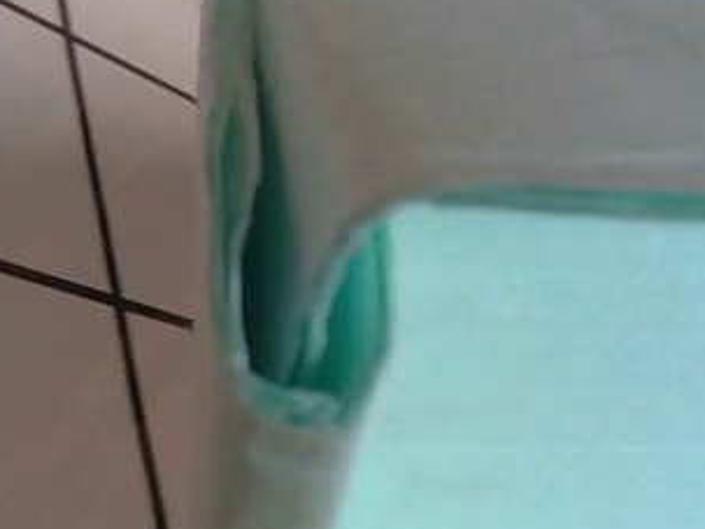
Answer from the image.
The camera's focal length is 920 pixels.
**Question:** Which of point column 140, row 122 and point column 312, row 425 is at the front, depth-wise? Reply in plain English.
**Answer:** Point column 312, row 425, by the look of it.

**Question:** Given point column 524, row 413 and point column 129, row 269, return the one closer to the camera. Reply in plain English.
**Answer:** Point column 524, row 413, I think.

**Question:** Now find how far point column 126, row 329 is from point column 140, row 122. [inches] Reply in plain English.
**Answer:** About 3.4 inches.

**Question:** Length of the straight line joining point column 524, row 413 and point column 312, row 425 in inches? Reply in plain English.
**Answer:** Best guess: 2.2 inches.

**Question:** Point column 573, row 353 is less than 7 inches from camera, true? Write 1 for yes and 0 for no.
**Answer:** 1

**Question:** Point column 126, row 329 is how far from the camera in inches? Reply in plain English.
**Answer:** About 8.6 inches from the camera.

